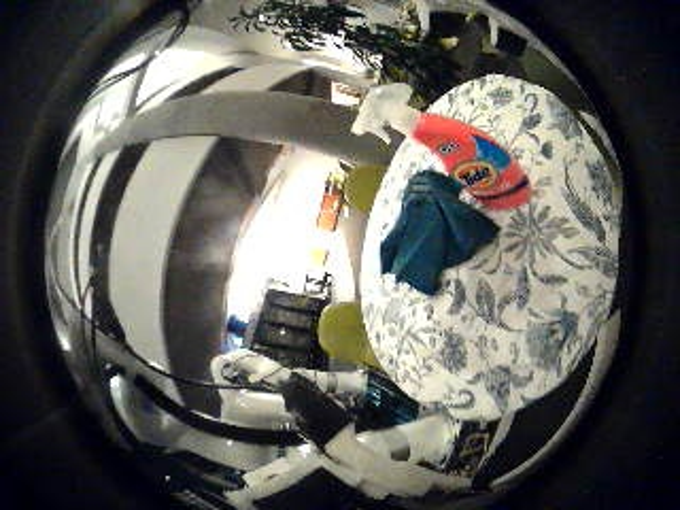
(1) distance from camera to point column 332, row 207 (meters)? Format: JSON
Solution: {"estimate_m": 5.33}
(2) distance from camera to point column 438, row 222 (meters)? Format: JSON
Solution: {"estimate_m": 0.32}
(3) distance from camera to point column 266, row 162 (meters)? Format: JSON
Solution: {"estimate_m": 2.79}
(4) distance from camera to point column 313, row 173 (meters)? Format: JSON
Solution: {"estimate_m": 5.31}
(5) distance from camera to point column 449, row 334 (meters)? Format: JSON
Solution: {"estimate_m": 0.26}
(6) distance from camera to point column 477, row 226 (meters)? Format: JSON
Solution: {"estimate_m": 0.22}
